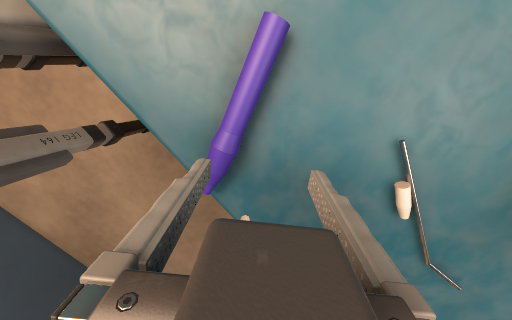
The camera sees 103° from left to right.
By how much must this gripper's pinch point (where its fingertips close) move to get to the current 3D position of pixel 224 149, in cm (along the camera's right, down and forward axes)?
(-3.6, -2.2, 4.3)

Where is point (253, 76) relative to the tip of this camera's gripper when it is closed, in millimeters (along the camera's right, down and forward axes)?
(-6, -88, 19)

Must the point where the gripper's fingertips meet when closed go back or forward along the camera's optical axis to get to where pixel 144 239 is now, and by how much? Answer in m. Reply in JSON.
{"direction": "back", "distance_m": 0.088}

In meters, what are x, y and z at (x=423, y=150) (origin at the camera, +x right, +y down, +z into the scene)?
(0.194, -0.011, 0.237)

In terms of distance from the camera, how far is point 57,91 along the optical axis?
96.1cm

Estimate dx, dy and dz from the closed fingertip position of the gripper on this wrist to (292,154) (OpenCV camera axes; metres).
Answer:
(0.040, -0.018, 0.076)

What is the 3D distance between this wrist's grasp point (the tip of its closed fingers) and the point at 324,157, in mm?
110

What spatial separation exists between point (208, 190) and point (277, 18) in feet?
0.606

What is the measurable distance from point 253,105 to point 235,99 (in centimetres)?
1.9

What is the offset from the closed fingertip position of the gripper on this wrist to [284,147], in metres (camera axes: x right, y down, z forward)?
(0.030, -0.026, 0.073)

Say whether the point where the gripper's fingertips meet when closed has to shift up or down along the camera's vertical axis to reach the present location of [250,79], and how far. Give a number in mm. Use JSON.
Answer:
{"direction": "up", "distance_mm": 85}

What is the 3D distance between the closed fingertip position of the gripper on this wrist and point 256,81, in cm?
8.7

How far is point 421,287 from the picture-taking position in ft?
1.069

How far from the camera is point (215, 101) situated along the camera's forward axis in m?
0.223

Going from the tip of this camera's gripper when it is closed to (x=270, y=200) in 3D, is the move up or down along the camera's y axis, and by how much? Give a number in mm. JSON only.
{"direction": "down", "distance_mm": 42}

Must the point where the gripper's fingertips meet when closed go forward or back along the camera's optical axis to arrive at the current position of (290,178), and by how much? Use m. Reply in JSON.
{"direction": "forward", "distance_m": 0.089}

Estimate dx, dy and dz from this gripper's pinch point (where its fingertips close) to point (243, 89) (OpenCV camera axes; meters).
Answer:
(-0.015, -0.078, 0.024)

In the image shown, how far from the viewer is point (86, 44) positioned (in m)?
0.205

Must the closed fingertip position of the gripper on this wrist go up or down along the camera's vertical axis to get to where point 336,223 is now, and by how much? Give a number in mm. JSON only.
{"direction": "down", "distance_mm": 22}
